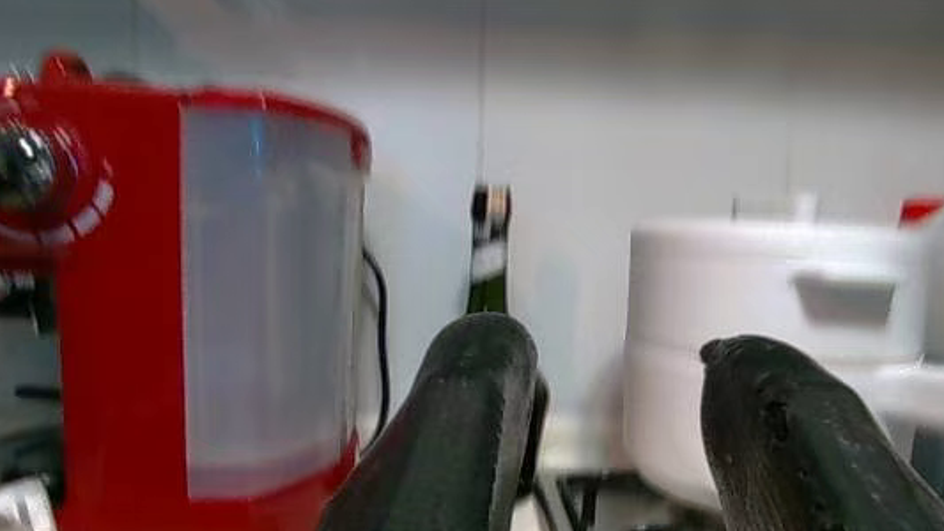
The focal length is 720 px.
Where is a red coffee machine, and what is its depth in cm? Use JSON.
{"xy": [179, 227], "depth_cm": 39.8}
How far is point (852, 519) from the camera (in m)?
0.060
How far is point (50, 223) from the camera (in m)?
0.386
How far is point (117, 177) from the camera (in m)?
0.390
